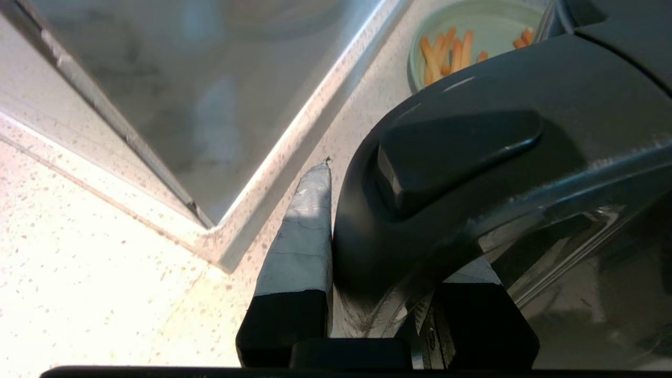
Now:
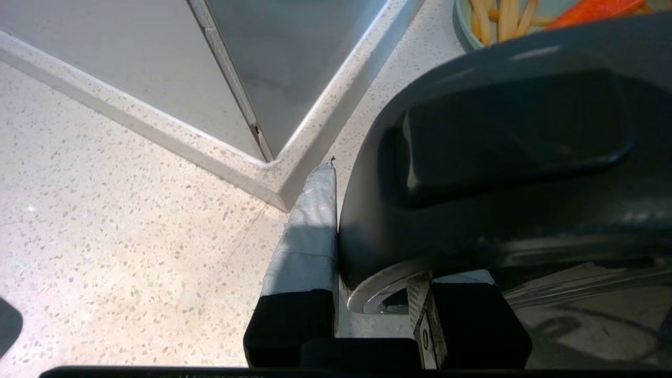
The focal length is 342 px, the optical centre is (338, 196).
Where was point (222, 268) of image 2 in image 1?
[157, 335]
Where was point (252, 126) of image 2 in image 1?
[188, 204]
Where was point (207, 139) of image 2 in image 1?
[143, 200]
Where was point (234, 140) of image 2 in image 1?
[172, 208]
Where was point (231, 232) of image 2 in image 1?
[169, 295]
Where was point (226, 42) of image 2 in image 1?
[151, 144]
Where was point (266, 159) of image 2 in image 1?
[207, 227]
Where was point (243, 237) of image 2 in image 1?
[181, 300]
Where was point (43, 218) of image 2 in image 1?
out of view
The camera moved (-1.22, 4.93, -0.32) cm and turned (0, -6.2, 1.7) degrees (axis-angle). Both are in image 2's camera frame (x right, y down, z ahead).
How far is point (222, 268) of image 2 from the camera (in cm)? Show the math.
Match in image 1: (157, 335)
Lens distortion: small
Corrected for the turn = (157, 335) rotated by (0, 6.2, -1.7) degrees = (206, 333)
Disparity in y = 333 − 268 = 65 px
Pixels from centre = 333 − 196 = 137 px
Depth = (focal length × move down − pixels from centre × move ahead) ÷ disparity = (342 × 4.93 − 137 × (-0.32)) ÷ 65 = (1686.06 − (-43.84)) ÷ 65 = 1729.9 ÷ 65 = 26.6 cm
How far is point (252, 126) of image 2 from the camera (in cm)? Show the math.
Match in image 1: (188, 204)
Lens distortion: small
Corrected for the turn = (188, 204) rotated by (0, 6.2, -1.7) degrees = (231, 207)
Disparity in y = 207 − 126 = 81 px
Pixels from centre = 207 − 196 = 11 px
Depth = (focal length × move down − pixels from centre × move ahead) ÷ disparity = (342 × 4.93 − 11 × (-0.32)) ÷ 81 = (1686.06 − (-3.52)) ÷ 81 = 1689.58 ÷ 81 = 20.9 cm
